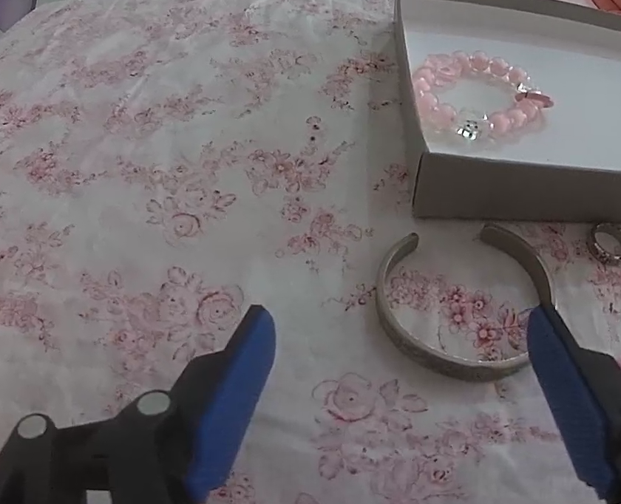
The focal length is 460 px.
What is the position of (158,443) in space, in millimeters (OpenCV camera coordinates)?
(-28, 33, 71)

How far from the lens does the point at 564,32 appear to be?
28.6 cm

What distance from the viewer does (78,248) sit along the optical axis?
18.0 centimetres

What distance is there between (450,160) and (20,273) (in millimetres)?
187

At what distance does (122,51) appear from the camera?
289mm

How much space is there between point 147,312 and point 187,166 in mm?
78

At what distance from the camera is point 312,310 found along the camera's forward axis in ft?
0.53

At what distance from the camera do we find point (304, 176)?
0.20 meters

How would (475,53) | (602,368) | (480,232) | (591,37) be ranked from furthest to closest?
(591,37)
(475,53)
(480,232)
(602,368)

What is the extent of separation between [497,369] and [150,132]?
19.9cm

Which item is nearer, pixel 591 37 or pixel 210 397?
pixel 210 397

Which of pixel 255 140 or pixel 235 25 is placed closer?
pixel 255 140

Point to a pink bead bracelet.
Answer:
(477,95)

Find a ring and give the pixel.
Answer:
[611, 243]

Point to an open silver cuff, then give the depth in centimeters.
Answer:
(455, 310), 15.7 centimeters

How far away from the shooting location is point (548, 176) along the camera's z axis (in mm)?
157

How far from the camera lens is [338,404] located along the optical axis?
0.14 m

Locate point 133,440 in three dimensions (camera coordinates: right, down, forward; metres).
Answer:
(-0.032, 0.033, 0.070)

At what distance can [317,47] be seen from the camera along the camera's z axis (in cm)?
28.0

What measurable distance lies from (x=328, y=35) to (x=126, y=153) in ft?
0.54
